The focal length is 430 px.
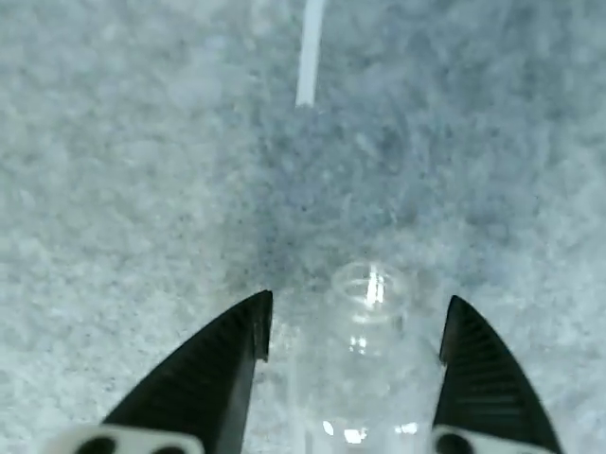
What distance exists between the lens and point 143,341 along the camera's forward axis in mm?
136

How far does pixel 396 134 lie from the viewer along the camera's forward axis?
0.106 m

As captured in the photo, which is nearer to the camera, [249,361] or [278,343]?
[249,361]

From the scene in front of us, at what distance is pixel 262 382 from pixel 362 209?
70 mm

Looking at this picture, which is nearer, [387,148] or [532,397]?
[532,397]

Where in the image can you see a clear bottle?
(364,283)

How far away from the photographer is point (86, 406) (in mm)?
148

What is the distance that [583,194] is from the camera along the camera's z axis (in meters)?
0.113

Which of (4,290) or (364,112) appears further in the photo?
(4,290)

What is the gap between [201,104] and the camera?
0.103 meters

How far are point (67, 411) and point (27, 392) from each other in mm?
15

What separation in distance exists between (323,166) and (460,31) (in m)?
0.044

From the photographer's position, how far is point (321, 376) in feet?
0.465

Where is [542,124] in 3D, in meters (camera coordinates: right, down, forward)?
(0.056, -0.025, 0.105)

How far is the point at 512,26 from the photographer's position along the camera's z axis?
0.095 metres

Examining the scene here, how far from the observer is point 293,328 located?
133 mm

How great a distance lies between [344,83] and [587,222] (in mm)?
76

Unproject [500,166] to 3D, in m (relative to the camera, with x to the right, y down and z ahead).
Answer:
(0.048, -0.016, 0.109)
